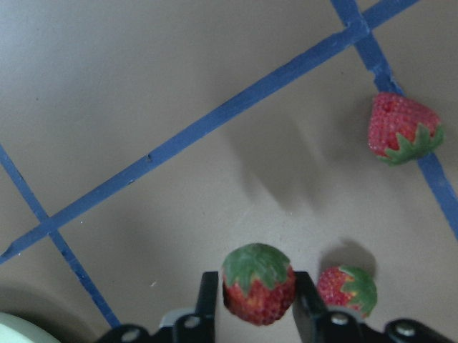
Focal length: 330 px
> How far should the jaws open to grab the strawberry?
about 3.1 centimetres
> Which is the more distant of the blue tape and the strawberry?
the blue tape
